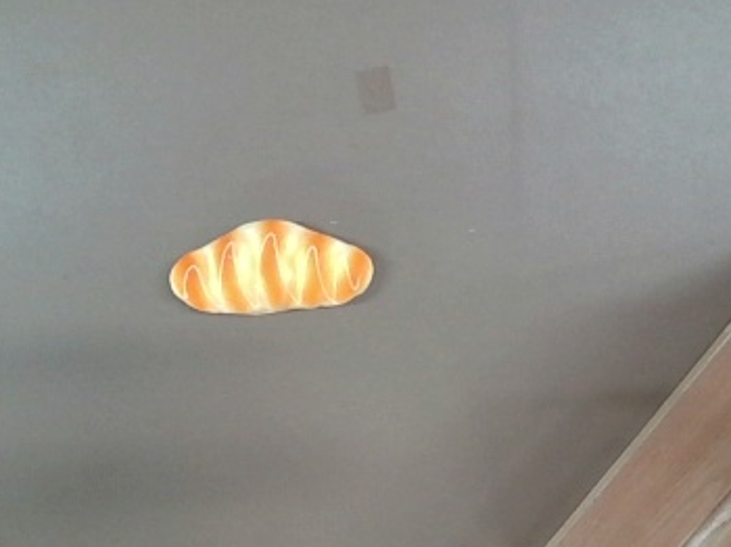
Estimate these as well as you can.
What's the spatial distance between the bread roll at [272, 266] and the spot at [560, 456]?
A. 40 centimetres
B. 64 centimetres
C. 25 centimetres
C
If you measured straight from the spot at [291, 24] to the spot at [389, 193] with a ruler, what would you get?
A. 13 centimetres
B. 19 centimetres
A
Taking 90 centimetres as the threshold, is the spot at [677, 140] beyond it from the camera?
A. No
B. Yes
A
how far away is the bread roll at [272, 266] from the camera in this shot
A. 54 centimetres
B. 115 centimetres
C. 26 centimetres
A
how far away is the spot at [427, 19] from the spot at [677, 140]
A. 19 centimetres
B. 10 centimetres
A
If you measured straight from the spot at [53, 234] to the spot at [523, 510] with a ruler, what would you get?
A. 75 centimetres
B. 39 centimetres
B
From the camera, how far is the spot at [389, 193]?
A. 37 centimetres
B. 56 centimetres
B
